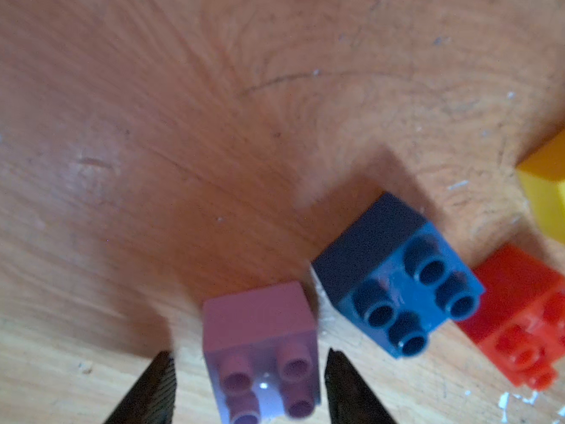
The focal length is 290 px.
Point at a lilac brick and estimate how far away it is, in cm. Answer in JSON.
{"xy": [260, 352], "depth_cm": 7.6}
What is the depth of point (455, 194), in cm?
8.9
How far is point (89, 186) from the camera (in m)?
0.075
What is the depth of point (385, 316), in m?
0.075
